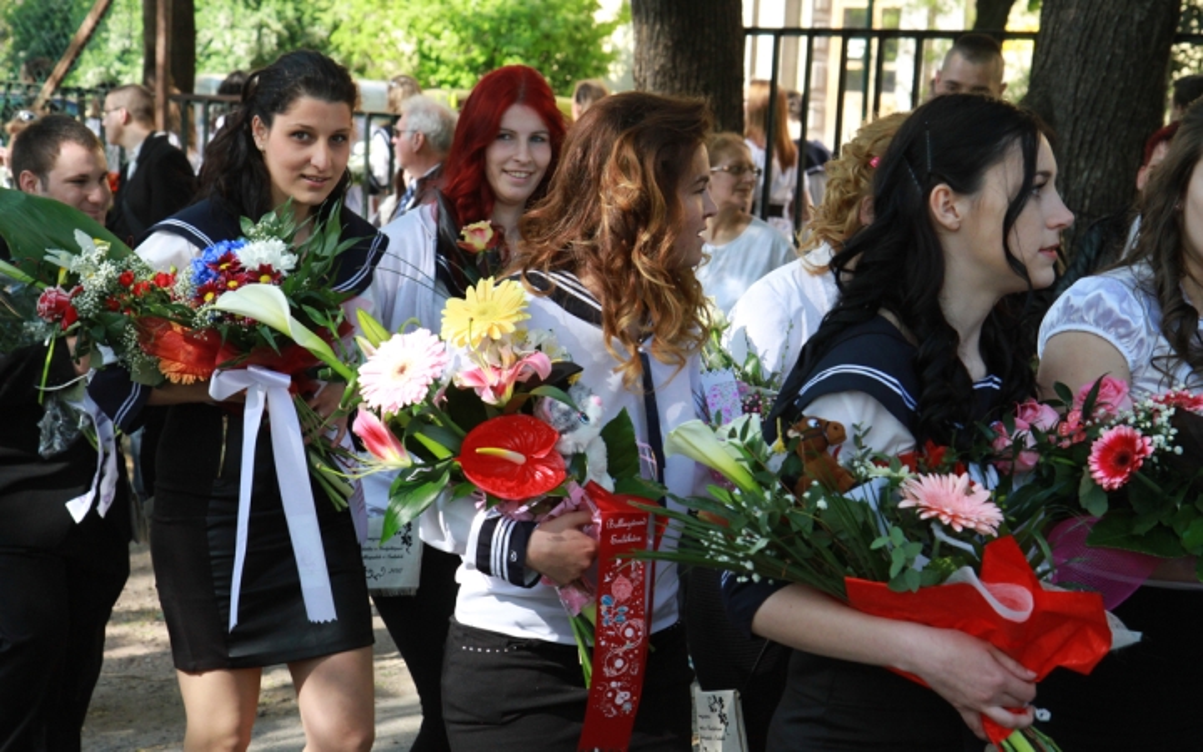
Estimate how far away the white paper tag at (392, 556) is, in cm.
402.7
